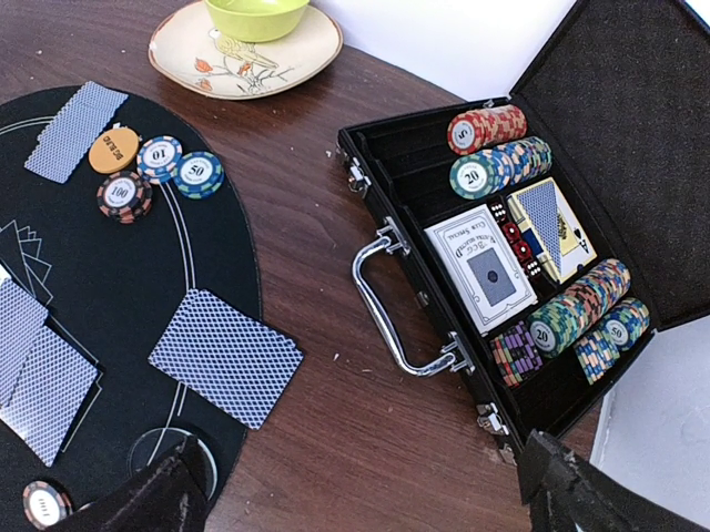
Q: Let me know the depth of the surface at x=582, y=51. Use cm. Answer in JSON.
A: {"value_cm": 27}
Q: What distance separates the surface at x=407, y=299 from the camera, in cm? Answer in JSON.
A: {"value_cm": 28}
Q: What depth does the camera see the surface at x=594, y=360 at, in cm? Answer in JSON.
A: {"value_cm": 26}
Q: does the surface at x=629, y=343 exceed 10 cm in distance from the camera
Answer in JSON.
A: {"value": true}
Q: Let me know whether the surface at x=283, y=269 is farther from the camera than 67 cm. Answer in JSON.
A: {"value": false}
